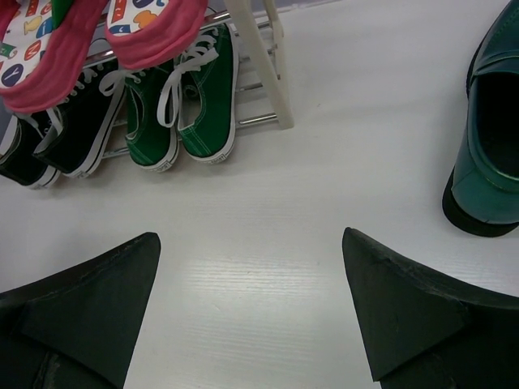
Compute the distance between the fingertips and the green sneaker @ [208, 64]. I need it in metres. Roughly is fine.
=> 0.34 m
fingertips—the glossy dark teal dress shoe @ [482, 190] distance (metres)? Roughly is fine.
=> 0.23 m
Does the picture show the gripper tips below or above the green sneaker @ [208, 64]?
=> below
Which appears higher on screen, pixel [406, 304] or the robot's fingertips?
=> the robot's fingertips
